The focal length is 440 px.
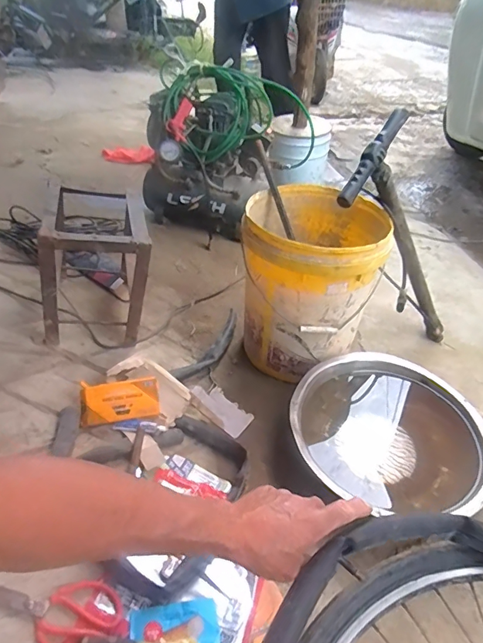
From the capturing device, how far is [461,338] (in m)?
1.284

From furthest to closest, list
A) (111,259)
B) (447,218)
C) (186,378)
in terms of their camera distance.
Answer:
(447,218)
(111,259)
(186,378)

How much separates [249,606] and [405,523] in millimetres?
310

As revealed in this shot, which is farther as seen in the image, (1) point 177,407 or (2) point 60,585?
(1) point 177,407

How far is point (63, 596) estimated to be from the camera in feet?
2.019

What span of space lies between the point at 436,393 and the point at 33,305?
96.3cm

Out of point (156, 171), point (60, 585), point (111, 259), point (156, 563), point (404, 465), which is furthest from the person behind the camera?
point (156, 171)

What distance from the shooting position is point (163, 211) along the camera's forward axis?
61.79 inches

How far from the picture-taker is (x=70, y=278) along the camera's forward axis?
119.8 centimetres

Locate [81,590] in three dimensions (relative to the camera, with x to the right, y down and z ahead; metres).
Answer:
(-0.227, 0.383, 0.628)

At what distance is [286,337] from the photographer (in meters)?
0.945

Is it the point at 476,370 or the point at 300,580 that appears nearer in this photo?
the point at 300,580

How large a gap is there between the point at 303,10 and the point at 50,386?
1775mm

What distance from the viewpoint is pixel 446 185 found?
257.6cm

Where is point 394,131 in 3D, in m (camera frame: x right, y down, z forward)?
(0.302, -0.376, 0.871)

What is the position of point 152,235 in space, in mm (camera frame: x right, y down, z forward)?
(-304, -294, 1508)

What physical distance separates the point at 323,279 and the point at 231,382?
33.8 cm

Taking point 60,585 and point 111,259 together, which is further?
point 111,259

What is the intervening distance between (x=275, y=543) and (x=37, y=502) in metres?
0.229

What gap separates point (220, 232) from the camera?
1.561 meters

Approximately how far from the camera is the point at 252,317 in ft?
3.225

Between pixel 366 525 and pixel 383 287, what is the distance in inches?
40.35

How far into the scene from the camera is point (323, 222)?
107.9 centimetres
